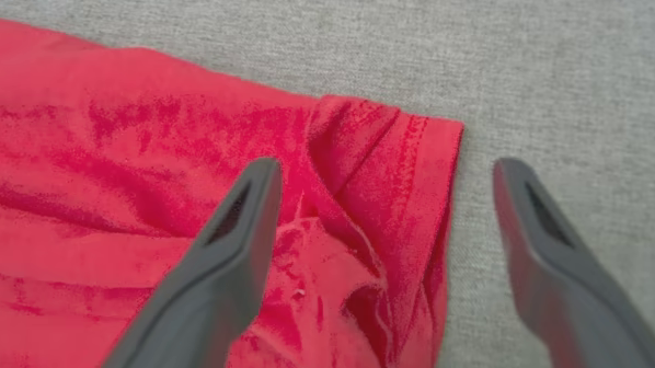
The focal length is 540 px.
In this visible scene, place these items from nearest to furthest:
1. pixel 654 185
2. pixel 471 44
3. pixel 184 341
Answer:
pixel 184 341 → pixel 654 185 → pixel 471 44

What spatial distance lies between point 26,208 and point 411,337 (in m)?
0.137

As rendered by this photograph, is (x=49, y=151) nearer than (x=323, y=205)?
No

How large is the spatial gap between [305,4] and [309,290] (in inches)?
4.06

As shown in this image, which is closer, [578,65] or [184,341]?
[184,341]

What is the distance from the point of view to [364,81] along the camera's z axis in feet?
0.599

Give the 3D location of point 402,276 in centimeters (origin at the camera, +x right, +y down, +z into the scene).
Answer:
(2.3, 2.8, 16.3)

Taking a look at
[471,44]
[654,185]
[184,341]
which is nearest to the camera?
[184,341]

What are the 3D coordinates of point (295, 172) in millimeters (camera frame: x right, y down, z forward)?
(-10, -4, 167)

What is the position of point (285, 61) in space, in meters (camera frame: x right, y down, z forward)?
(-0.015, -0.044, 0.190)

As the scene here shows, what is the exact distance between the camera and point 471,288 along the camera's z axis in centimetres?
16.5

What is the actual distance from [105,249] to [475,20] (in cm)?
14.5

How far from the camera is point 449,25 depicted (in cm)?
18.1

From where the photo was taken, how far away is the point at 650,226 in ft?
0.510

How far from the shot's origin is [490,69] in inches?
6.88

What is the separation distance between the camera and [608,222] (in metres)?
0.158

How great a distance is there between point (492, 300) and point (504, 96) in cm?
6.6

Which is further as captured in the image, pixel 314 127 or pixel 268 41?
pixel 268 41

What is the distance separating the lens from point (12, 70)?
196 millimetres

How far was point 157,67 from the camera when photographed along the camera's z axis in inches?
7.11

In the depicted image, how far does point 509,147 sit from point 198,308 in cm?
12.2

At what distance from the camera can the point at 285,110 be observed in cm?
17.5

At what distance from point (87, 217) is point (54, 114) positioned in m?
0.036
